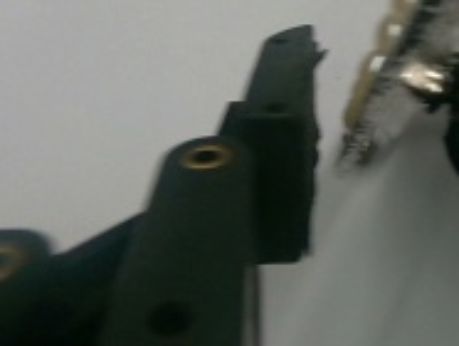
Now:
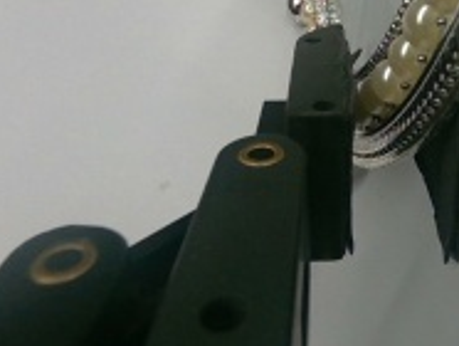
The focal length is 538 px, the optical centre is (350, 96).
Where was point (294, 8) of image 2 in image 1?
hidden
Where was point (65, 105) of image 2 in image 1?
[64, 152]
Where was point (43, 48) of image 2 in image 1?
[36, 88]
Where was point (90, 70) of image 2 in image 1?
[90, 115]
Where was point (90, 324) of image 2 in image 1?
on the gripper
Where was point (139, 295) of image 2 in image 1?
on the gripper
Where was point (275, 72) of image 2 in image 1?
hidden
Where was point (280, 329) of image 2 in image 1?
on the gripper
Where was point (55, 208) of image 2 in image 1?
hidden
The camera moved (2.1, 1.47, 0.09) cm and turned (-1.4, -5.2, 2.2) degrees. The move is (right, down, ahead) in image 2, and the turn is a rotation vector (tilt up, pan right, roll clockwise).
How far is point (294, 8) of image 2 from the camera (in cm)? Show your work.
In image 1: hidden, so can't triangulate
Depth by eye ≈ 18.3 cm
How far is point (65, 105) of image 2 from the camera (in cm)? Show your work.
In image 1: (64, 152)
Lens distortion: small
Corrected for the turn = (64, 152) rotated by (1.4, 5.2, -2.2) degrees = (126, 146)
Parallax in x = 126 − 65 = 61 px
Pixels from centre = 126 − 350 = -224 px
Depth = (focal length × move right − pixels from centre × move ahead) ÷ parallax = (538 × 2.1 − (-224) × 0.09) ÷ 61 = (1129.8 − (-20.16)) ÷ 61 = 1149.96 ÷ 61 = 18.9 cm
